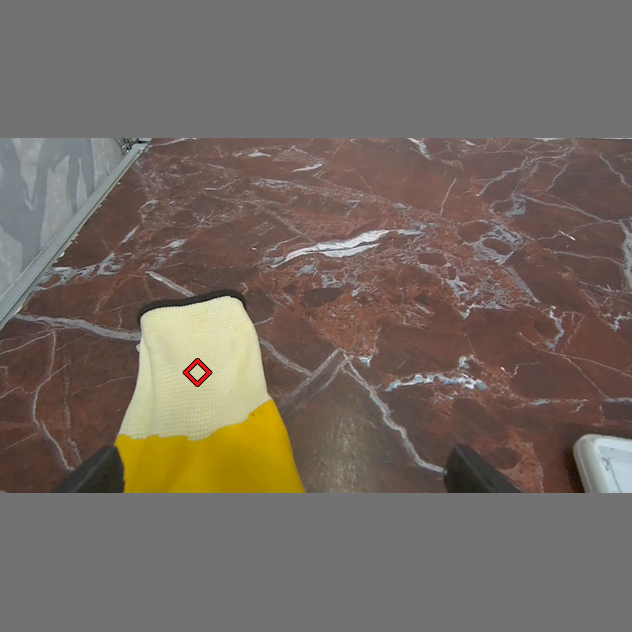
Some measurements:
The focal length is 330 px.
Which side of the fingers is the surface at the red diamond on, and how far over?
Left: 4.2 centimetres

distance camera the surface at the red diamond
16.5 centimetres

